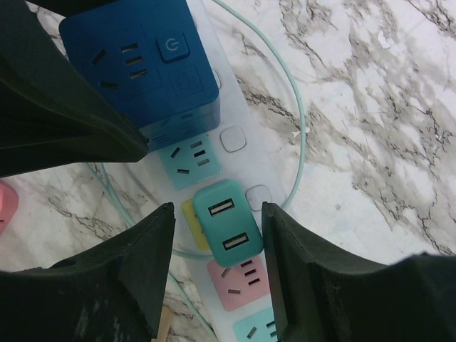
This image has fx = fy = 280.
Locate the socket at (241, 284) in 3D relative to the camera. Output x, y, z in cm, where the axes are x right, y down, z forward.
(0.7, 7.1, 17.8)
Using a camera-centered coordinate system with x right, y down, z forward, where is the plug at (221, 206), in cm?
(-0.4, 1.6, 13.6)
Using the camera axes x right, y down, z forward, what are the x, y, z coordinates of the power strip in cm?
(0.3, -1.8, 18.6)
